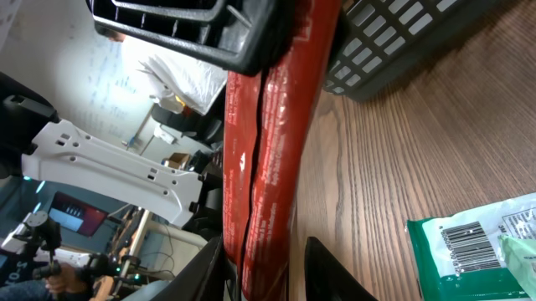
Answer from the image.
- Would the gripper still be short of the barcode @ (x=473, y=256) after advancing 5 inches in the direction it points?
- no
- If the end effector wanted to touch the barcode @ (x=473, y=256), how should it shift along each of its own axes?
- 6.6 inches to the right, 3.8 inches down, 3.6 inches forward
